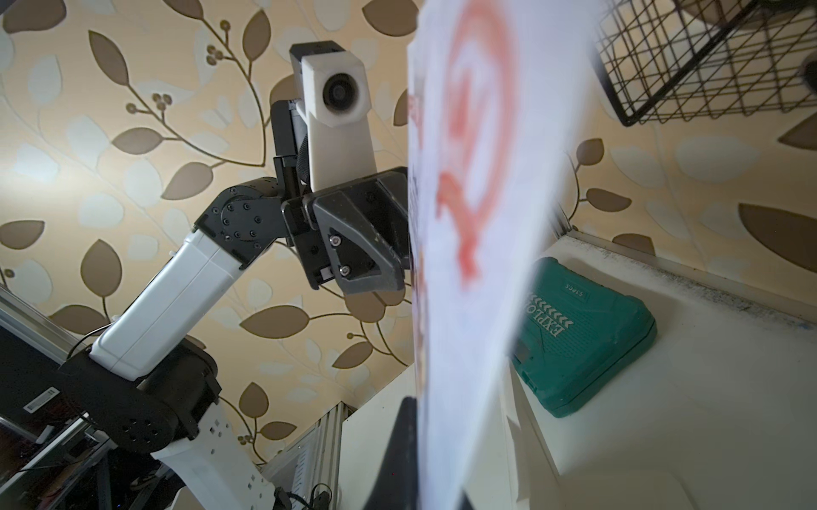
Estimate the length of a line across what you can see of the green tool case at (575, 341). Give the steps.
Physical span ~ 19.6 cm
Edges: (544, 407), (602, 286)
Apparent span = sqrt((602 - 544)**2 + (407 - 286)**2) = 134 px
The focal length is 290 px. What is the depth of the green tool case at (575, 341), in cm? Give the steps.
Depth = focal length * physical span / apparent span = 290 * 19.6 / 134 = 42.4 cm
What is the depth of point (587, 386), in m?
0.389
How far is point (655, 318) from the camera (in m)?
0.424
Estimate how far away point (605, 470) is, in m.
0.334
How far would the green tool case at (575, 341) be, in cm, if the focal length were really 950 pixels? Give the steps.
Depth = focal length * physical span / apparent span = 950 * 19.6 / 134 = 139.0 cm
